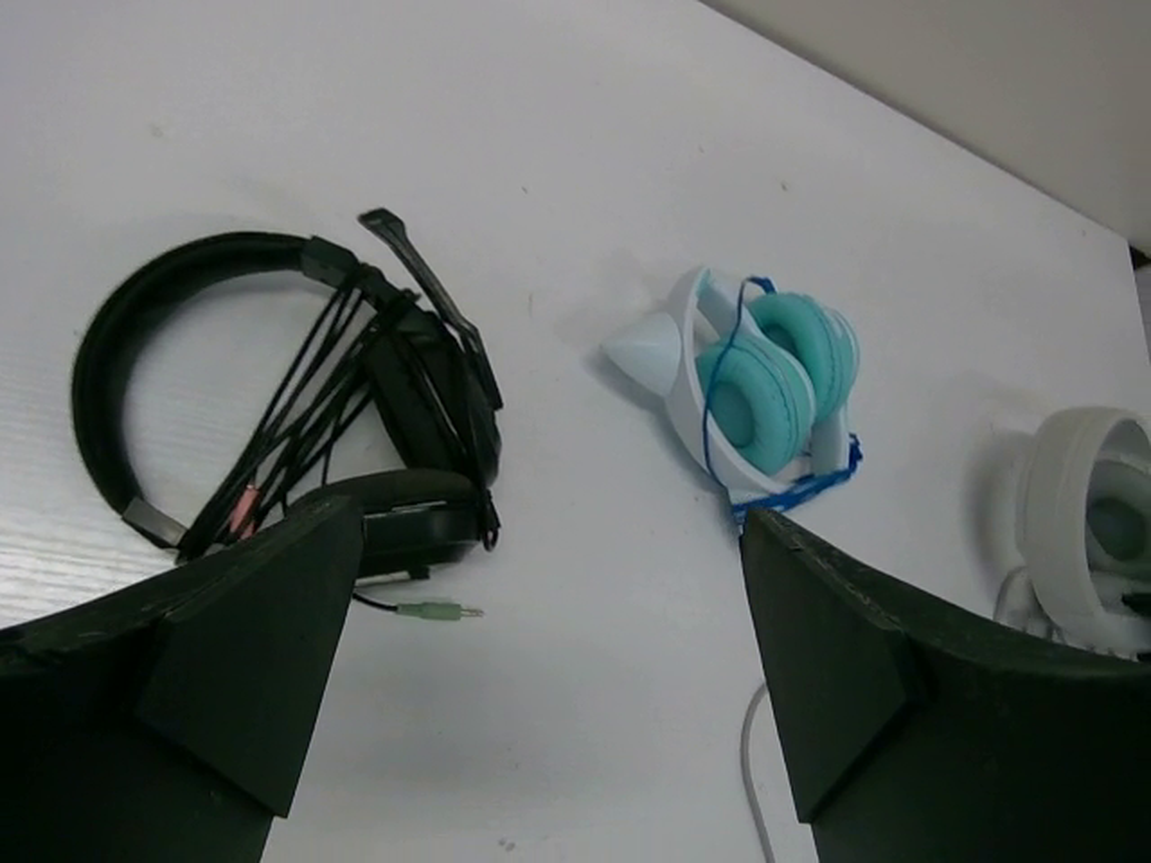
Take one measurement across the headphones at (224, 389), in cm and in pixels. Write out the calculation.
Actual size: about 18.1 cm
Endpoints: (72, 387), (498, 394)
Size in the image = sqrt((498 - 72)^2 + (394 - 387)^2) = 426 px
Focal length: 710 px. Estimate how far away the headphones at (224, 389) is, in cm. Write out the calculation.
Depth = focal length * actual size / size in the image = 710 * 18.1 / 426 = 30.2 cm
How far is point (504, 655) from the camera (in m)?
0.374
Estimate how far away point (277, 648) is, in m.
0.111
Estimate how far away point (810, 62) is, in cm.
62.2
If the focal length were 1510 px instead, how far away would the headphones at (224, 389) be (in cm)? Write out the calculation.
Depth = focal length * actual size / size in the image = 1510 * 18.1 / 426 = 64.2 cm
